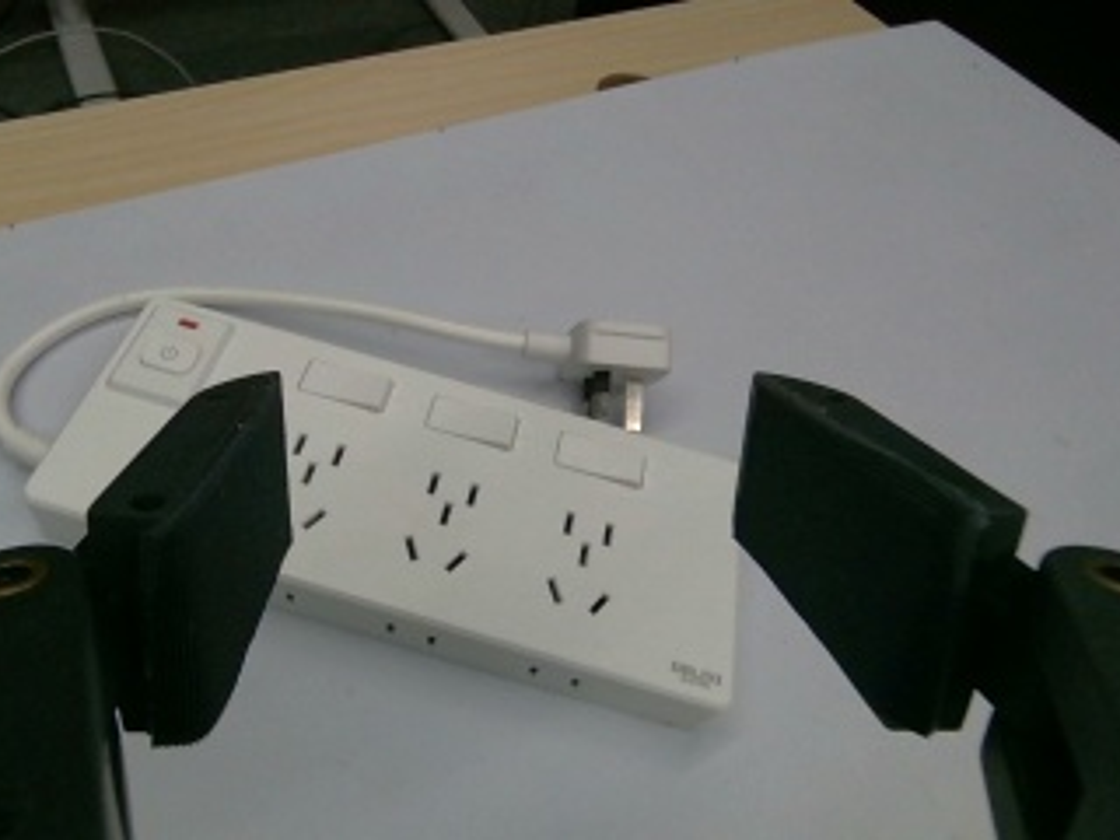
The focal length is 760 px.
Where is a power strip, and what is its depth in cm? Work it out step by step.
Position in the image: (516, 544)
Edge pixels: (367, 630), (442, 379)
Span in the image = sqrt((442 - 367)^2 + (630 - 379)^2) = 262 px
True span: about 8.7 cm
Depth = focal length * true span / span in the image = 760 * 8.7 / 262 = 25.2 cm
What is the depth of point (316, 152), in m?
0.393
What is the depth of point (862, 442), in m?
0.085
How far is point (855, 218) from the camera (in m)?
0.383
